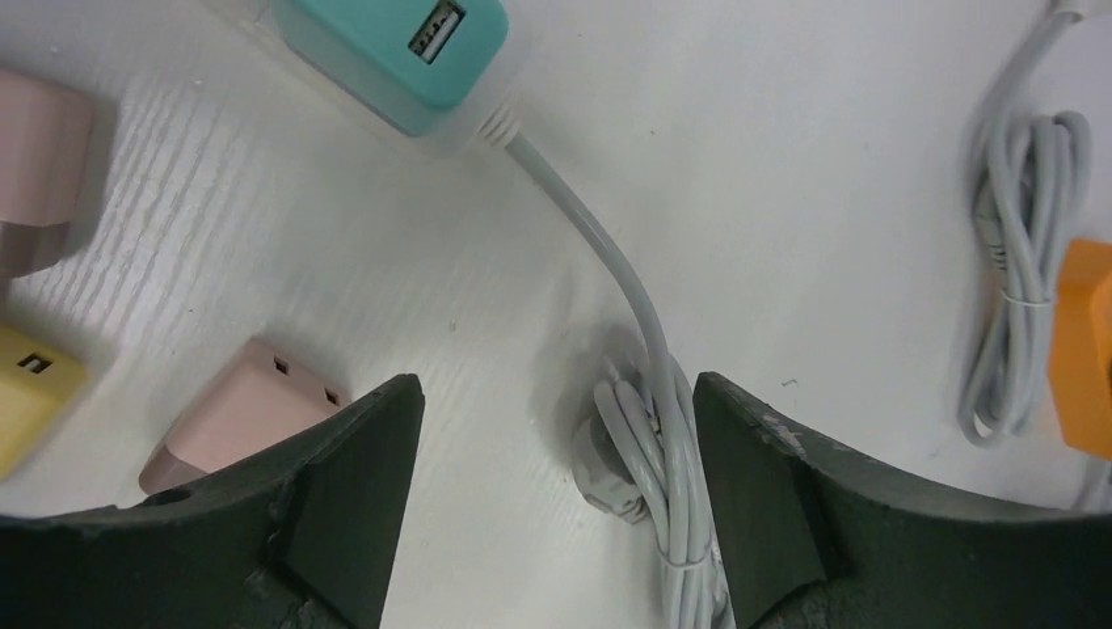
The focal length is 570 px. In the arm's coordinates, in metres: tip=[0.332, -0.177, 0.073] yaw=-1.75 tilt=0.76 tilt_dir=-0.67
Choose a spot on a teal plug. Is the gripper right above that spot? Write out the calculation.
Teal plug: at (407, 51)
Going straight down, the gripper lands at: (489, 332)
Gap right in the image ≈ -0.036 m
Gap up in the image ≈ 0.077 m
Image right, in the arm's axes = (cos(yaw), sin(yaw)) = (cos(-1.75), sin(-1.75)) = (-0.178, -0.984)
Image up, in the arm's axes = (-sin(yaw), cos(yaw)) = (0.984, -0.178)
Move = gap right * image right + gap up * image up = -0.036 * (-0.178, -0.984) + 0.077 * (0.984, -0.178) = (0.082, 0.022) m
New position = tip + move = (0.332, -0.177) + (0.082, 0.022) = (0.414, -0.155) m
Length of the move = sqrt(0.082^2 + 0.022^2) = 0.085 m
Lined up (within 0.02 m)? 0.085 >= 0.02, so no
